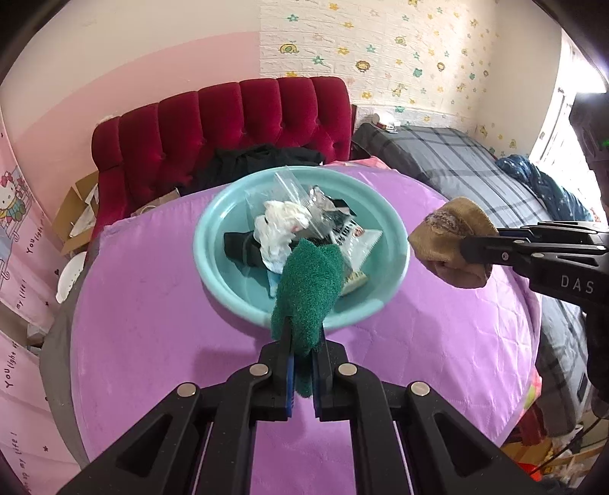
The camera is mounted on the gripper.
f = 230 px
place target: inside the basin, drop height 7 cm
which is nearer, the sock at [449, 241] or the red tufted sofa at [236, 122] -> sock
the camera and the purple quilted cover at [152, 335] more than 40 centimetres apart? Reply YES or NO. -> NO
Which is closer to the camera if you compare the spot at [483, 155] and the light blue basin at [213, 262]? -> light blue basin at [213, 262]
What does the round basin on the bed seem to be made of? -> Smooth plastic
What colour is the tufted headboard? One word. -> Red
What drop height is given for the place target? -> The drop height given is 7 cm.
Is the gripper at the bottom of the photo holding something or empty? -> It's holding a green piece of cloth.
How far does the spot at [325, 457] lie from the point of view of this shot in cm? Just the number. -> 20.4
